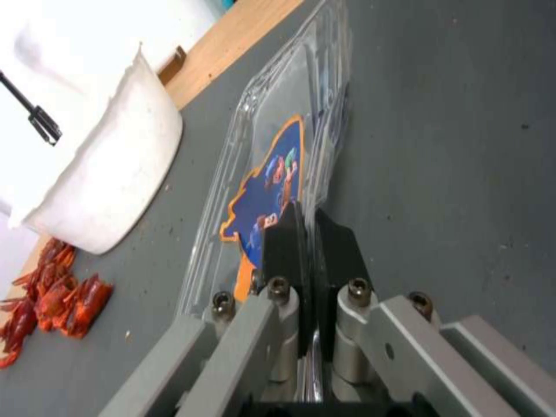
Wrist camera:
* **excess range of point [156, 55] relative to point [393, 238]:** 0.458 m.
* **point [359, 211] observed depth:** 0.152 m.
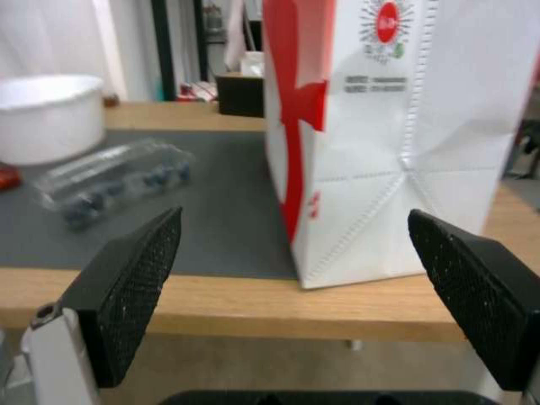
* **excess range of point [135, 67] relative to point [130, 198]:** 0.478 m.
* **point [72, 255] observed depth:** 0.331 m.
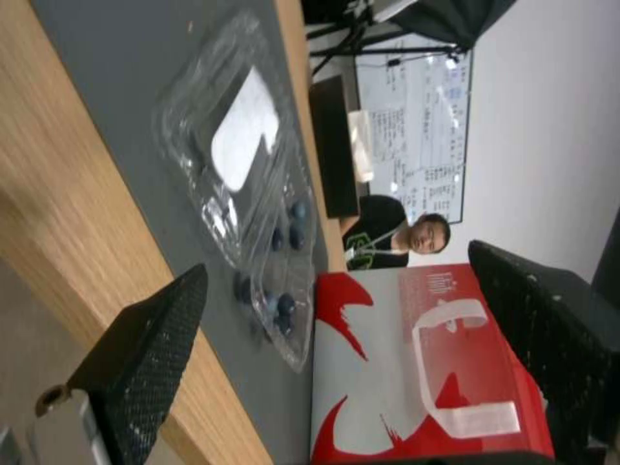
* **excess range of point [471, 192] relative to point [538, 48]:** 0.533 m.
* **point [434, 365] observed depth:** 0.414 m.
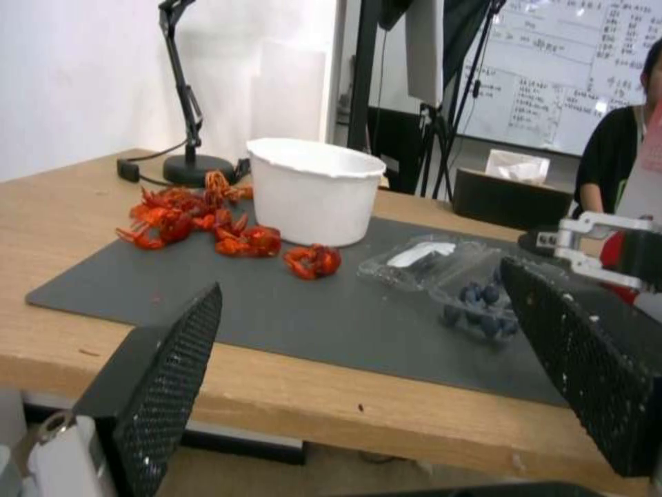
* **excess range of point [620, 52] relative to point [65, 140]:** 1.424 m.
* **point [530, 364] observed depth:** 0.330 m.
